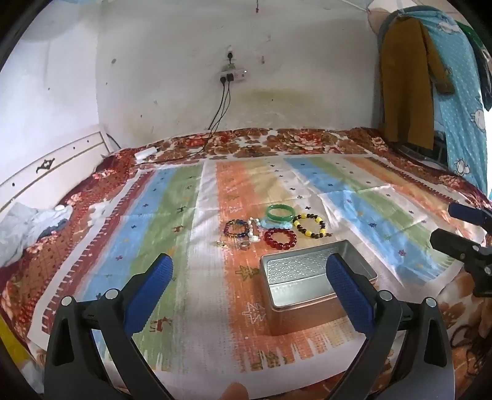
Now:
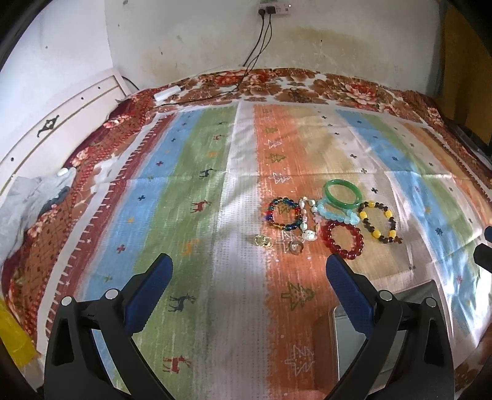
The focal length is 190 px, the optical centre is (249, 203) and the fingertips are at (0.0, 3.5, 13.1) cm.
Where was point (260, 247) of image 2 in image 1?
[219, 247]
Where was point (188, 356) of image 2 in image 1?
[170, 316]
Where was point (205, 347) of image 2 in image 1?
[182, 308]
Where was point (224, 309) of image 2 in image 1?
[195, 284]
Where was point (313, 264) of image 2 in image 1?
[257, 254]
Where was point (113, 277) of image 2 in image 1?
[112, 274]
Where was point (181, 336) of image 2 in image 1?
[165, 304]
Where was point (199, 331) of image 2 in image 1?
[178, 298]
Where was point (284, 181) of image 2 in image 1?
[237, 210]
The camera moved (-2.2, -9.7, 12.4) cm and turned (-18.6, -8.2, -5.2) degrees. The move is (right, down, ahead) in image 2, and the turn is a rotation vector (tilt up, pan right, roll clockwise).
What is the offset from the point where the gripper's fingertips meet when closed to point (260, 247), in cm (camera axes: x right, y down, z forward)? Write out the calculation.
Match in image 1: (219, 247)
Lens distortion: small
Corrected for the turn = (219, 247) rotated by (18.6, 8.2, 5.2) degrees = (246, 183)
Shift in y = 183 - 247 = -64 px
Pixels from centre = 183 - 203 = -20 px
Depth = (focal length × move down - pixels from centre × move ahead) / shift = (190 × (-9.7) - (-20) × 12.4) / (-64) = (-1843 - (-248)) / (-64) = -1595 / (-64) = 24.9 cm
Right of the camera ≈ 1.4 cm
Down from the camera ≈ 5.9 cm
Offset = (right, down, depth) - fingertips = (1.4, 5.9, 24.9) - (0.0, 3.5, 13.1) = (1.4, 2.4, 11.8) cm
Would closing now pinch that exact spot? no
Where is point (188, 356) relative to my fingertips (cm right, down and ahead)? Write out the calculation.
Match in image 1: (170, 316)
Lens distortion: too large to triangulate
Depth by eye ≈ 15.3 cm
Right of the camera ≈ -6.8 cm
Down from the camera ≈ 17.2 cm
Offset = (right, down, depth) - fingertips = (-6.8, 17.2, 15.3) - (0.0, 3.5, 13.1) = (-6.8, 13.7, 2.2) cm
Would closing now pinch that exact spot? no
